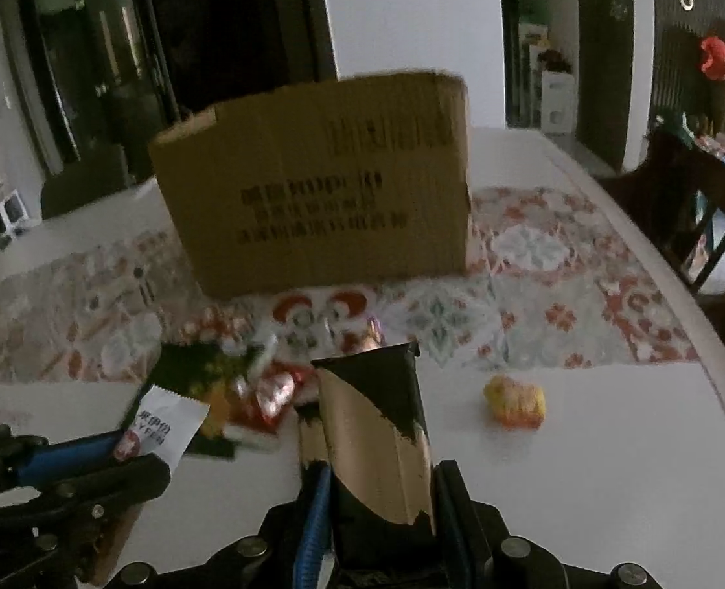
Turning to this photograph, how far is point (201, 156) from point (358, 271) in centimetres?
15.3

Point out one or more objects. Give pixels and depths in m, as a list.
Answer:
- cardboard box [311, 190]: 0.279 m
- yellow snack [514, 401]: 0.194 m

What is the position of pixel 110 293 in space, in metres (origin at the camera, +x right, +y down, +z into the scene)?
(-0.300, -0.013, 0.410)

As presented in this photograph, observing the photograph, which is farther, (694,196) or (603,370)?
(694,196)

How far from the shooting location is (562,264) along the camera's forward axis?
0.318 meters

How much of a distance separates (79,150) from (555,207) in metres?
2.188

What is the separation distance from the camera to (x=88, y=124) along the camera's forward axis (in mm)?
1526

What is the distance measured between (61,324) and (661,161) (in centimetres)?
89.4

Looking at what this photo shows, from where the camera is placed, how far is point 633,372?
0.216 meters

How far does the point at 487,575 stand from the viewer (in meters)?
0.060

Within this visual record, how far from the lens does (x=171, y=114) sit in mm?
1520

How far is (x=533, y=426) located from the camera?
182 millimetres

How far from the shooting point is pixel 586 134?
110.52 inches

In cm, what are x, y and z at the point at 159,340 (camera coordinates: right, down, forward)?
(-17.8, 3.4, 31.7)

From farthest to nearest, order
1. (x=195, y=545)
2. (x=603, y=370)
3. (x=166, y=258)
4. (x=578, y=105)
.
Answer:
(x=578, y=105)
(x=166, y=258)
(x=603, y=370)
(x=195, y=545)

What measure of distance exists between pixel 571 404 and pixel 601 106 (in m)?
3.214

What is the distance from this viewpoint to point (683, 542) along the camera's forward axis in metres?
0.123

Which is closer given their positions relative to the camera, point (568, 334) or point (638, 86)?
point (568, 334)
